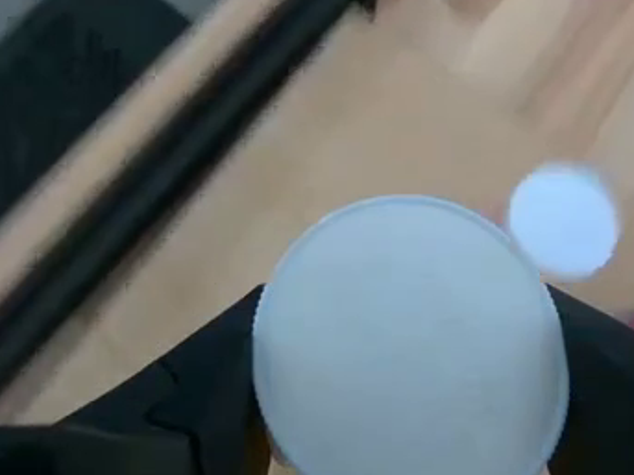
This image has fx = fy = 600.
The camera sees pixel column 239, row 381 at a depth of 2.9 in.
Pixel column 546, row 437 and the white-capped bottle at column 411, row 353 are 0.8 in apart.
The white-capped bottle at column 411, row 353 is at a depth of 3.2 in.
